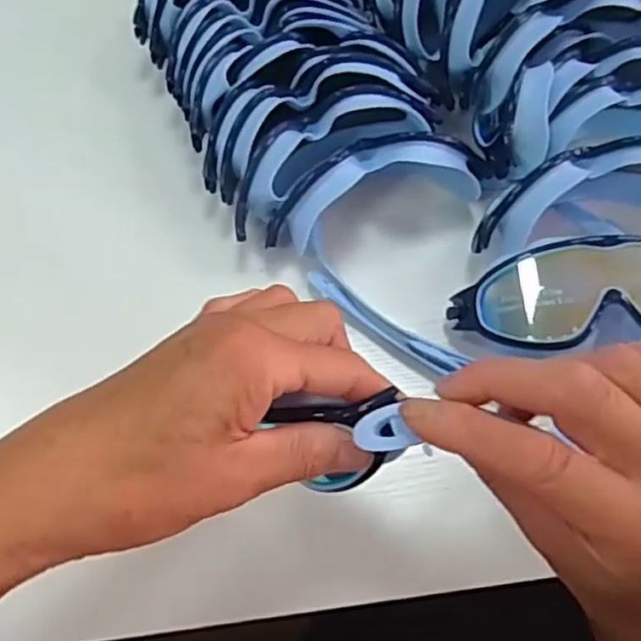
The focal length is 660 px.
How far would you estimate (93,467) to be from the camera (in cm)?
20.8

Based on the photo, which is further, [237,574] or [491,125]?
[491,125]

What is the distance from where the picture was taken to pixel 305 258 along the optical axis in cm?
42.1

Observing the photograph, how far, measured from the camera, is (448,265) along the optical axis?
0.423 meters

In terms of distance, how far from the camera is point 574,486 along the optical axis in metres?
0.217

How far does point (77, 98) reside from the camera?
1.665 feet

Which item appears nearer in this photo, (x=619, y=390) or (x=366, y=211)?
(x=619, y=390)

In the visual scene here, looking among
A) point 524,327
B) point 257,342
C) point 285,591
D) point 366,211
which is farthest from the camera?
point 366,211

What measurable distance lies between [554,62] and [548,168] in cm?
8.5

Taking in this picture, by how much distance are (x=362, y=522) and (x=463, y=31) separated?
1.002ft

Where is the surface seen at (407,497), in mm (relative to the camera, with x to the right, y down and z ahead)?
(44, 90, 353)

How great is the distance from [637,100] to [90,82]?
1.328ft

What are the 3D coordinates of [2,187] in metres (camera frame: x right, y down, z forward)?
(-0.230, -0.096, 0.461)

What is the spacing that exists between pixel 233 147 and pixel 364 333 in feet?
0.467

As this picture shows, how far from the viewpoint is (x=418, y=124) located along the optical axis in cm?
42.2

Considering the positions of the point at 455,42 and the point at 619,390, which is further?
the point at 455,42

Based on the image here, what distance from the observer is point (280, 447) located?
246 mm

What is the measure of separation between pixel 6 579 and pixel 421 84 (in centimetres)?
35.8

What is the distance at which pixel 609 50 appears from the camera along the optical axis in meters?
0.442

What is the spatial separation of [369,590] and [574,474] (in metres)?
0.164

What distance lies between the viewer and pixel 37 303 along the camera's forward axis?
1.447 feet

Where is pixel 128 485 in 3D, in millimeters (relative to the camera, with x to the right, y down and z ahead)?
(-61, 52, 211)

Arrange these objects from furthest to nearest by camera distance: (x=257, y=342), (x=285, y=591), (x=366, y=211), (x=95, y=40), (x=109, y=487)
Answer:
(x=95, y=40)
(x=366, y=211)
(x=285, y=591)
(x=257, y=342)
(x=109, y=487)
